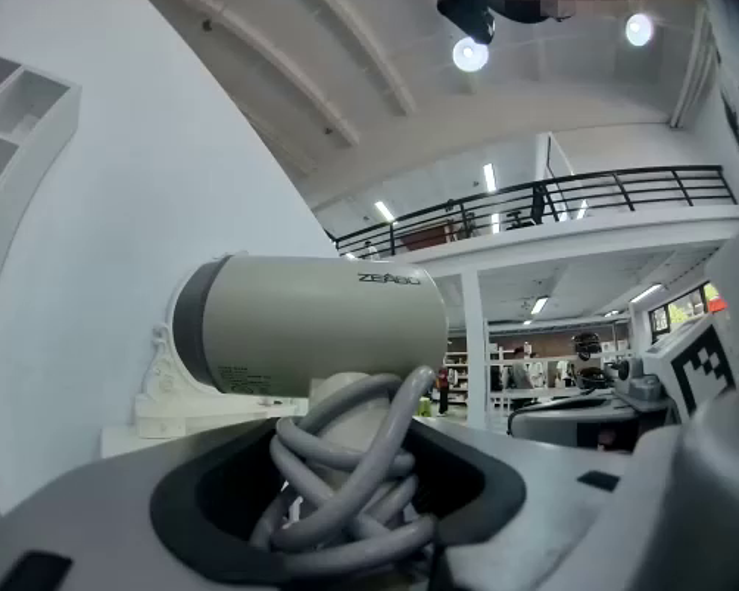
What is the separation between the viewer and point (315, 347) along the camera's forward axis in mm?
93

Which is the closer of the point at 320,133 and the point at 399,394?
the point at 399,394

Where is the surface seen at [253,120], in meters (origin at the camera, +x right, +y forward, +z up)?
(-2.174, 3.465, 3.564)

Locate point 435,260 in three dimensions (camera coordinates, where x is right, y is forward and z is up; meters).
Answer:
(0.959, 3.230, 0.519)

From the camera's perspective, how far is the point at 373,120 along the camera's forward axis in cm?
420.9

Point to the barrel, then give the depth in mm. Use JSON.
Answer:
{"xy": [311, 323], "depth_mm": 92}

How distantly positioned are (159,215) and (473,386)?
322.3cm

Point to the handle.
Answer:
(351, 478)

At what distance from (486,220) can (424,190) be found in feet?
7.673

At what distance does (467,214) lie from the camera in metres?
3.408

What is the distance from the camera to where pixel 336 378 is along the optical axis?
0.311 ft

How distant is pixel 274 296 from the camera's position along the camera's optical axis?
0.092 metres

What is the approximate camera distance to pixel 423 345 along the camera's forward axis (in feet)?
0.328

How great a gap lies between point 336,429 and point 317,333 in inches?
1.64

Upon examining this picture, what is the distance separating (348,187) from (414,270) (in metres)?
5.137

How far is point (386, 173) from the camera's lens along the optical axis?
4.266 m

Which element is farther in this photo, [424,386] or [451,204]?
[451,204]

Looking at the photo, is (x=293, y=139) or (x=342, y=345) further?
(x=293, y=139)

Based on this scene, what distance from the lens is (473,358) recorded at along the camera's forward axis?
2.641 meters
